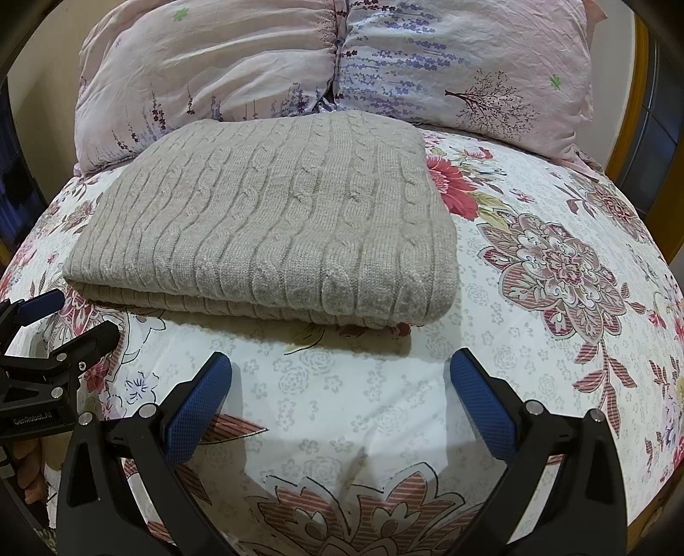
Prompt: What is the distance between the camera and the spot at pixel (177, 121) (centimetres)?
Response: 26.6 centimetres

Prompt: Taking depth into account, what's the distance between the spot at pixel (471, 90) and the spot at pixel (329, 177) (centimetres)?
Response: 28.7 centimetres

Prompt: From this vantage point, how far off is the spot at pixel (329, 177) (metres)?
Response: 0.130 metres

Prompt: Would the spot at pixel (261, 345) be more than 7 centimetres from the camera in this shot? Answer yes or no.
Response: Yes

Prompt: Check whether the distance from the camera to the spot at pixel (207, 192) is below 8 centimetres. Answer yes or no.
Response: No

